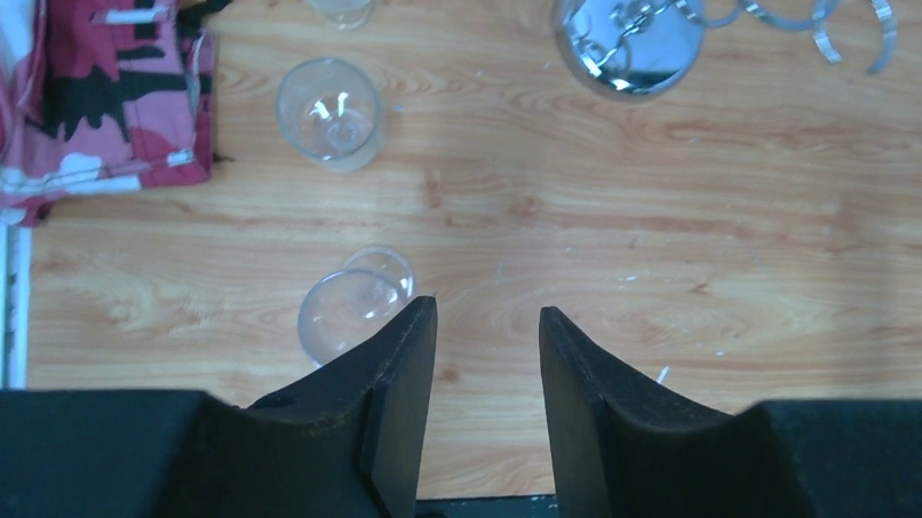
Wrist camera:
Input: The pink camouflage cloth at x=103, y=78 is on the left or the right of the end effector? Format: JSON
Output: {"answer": "left"}
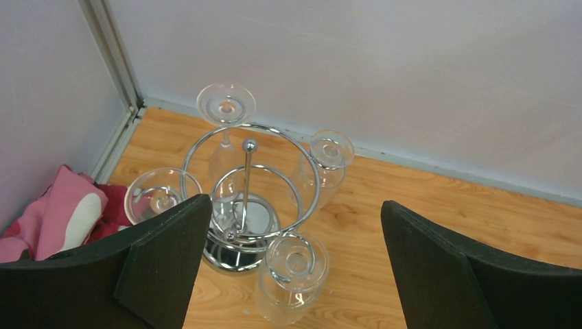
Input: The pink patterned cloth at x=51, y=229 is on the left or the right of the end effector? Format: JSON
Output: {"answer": "left"}
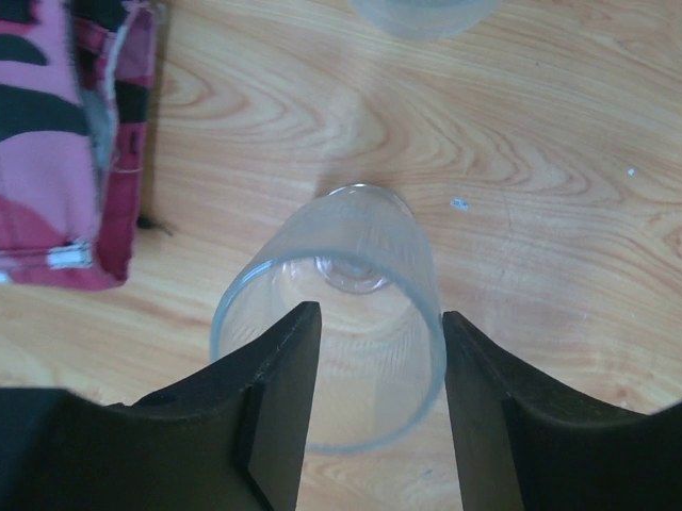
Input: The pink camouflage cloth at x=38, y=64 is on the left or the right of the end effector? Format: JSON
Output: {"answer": "left"}
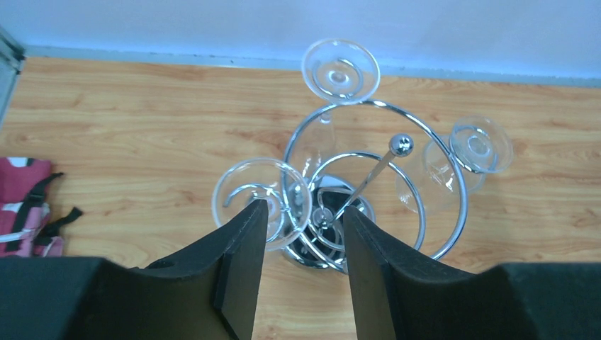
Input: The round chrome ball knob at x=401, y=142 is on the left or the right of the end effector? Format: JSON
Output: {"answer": "right"}
